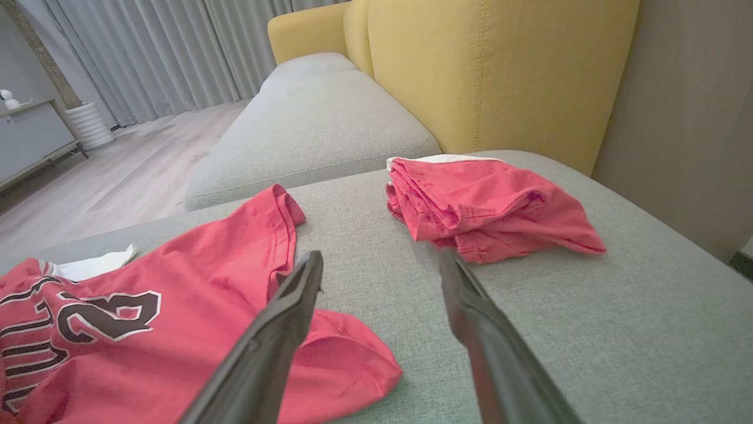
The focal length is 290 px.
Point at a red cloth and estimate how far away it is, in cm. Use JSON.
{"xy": [479, 206], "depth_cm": 22.3}
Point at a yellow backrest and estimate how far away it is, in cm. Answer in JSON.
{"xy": [500, 68], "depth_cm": 46.5}
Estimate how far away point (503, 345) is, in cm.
6.9
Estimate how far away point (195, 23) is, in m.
2.812
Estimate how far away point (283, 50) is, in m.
2.387
